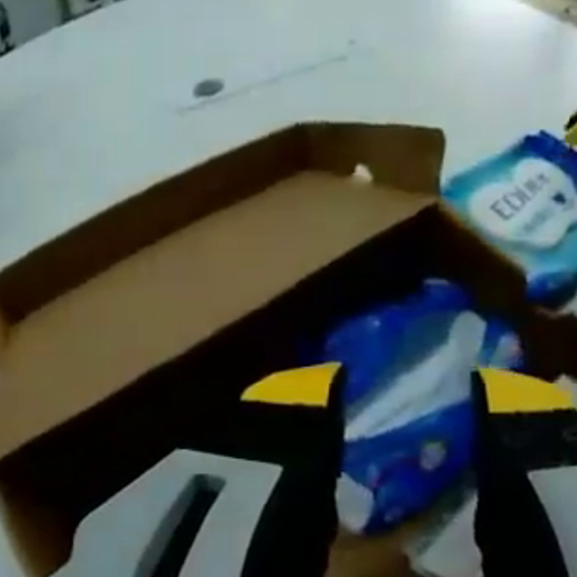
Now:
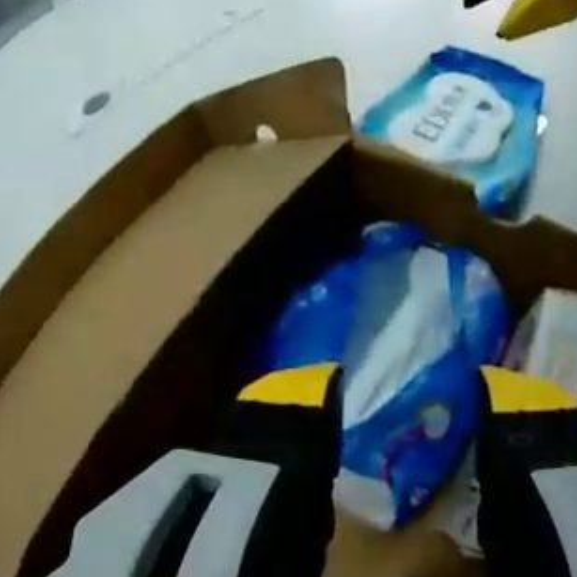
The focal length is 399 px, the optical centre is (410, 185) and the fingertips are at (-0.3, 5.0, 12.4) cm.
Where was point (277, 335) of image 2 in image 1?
[323, 347]
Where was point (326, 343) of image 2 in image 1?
[363, 365]
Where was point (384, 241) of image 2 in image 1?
[438, 296]
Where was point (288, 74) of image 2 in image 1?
[395, 130]
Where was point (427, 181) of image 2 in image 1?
[490, 257]
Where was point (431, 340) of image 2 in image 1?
[452, 389]
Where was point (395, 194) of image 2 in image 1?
[460, 259]
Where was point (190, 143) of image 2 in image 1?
[291, 158]
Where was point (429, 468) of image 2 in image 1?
[412, 493]
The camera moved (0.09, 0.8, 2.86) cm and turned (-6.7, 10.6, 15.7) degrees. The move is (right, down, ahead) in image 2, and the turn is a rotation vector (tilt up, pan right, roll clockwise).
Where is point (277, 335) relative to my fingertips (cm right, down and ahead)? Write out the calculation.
Same point in image 1: (323, 347)
Lens distortion: too large to triangulate
Depth ≈ 16.1 cm
Right of the camera ≈ -5.9 cm
Down from the camera ≈ 6.6 cm
From the fingertips = (right, down, depth) - fingertips = (-5.9, 6.6, 16.1) - (-0.3, 5.0, 12.4) = (-5.6, 1.6, 3.7) cm
Between the fingers? no
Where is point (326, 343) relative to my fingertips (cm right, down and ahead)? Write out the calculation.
Same point in image 1: (363, 365)
Lens distortion: too large to triangulate
Depth ≈ 15.7 cm
Right of the camera ≈ -3.6 cm
Down from the camera ≈ 6.7 cm
From the fingertips = (right, down, depth) - fingertips = (-3.6, 6.7, 15.7) - (-0.3, 5.0, 12.4) = (-3.3, 1.7, 3.3) cm
Between the fingers? no
